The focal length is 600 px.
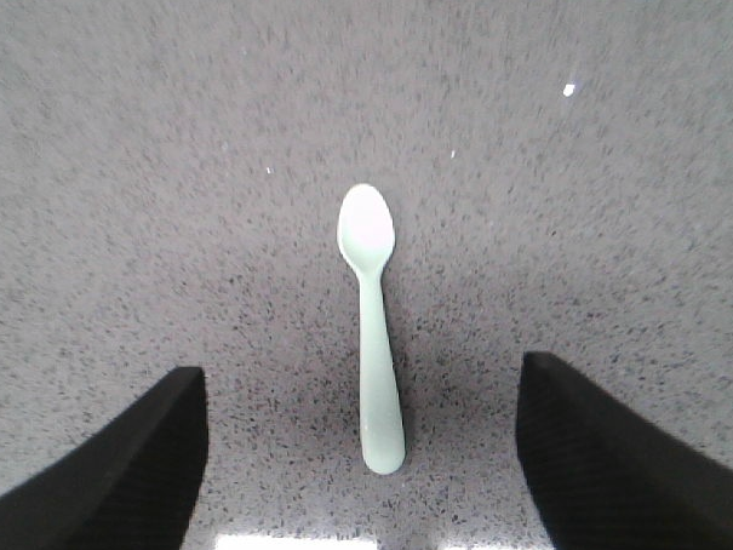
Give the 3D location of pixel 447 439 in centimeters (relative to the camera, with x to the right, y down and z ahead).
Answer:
(4.3, 8.6, 32.2)

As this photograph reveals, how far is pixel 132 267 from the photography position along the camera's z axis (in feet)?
1.185

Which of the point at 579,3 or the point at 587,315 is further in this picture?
the point at 579,3

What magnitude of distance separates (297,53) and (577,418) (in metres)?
0.357

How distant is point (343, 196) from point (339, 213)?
0.037 feet

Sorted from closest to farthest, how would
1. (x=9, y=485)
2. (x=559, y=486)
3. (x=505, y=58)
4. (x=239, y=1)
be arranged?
(x=559, y=486) → (x=9, y=485) → (x=505, y=58) → (x=239, y=1)

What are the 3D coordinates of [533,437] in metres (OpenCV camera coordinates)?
(0.029, 0.028, 0.106)

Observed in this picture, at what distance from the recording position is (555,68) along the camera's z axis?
0.385m

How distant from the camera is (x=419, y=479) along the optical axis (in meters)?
0.317

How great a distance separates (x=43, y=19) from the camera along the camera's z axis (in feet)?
1.392

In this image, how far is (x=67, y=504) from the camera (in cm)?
7.2

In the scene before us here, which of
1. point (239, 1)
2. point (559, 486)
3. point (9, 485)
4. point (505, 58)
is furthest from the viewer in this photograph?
point (239, 1)

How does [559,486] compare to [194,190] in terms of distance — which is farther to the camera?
[194,190]

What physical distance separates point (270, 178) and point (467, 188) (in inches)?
4.77

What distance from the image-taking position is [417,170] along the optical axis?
1.210 ft

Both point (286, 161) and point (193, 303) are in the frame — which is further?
point (286, 161)

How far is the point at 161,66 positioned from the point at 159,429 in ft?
1.214

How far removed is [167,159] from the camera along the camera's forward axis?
1.253ft

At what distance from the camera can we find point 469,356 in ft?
1.094

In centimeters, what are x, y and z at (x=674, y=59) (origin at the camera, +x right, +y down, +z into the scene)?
(19.5, -13.7, 38.2)

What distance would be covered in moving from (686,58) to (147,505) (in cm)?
41.3

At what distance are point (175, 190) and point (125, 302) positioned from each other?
7.5 cm

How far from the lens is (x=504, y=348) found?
33.4 cm
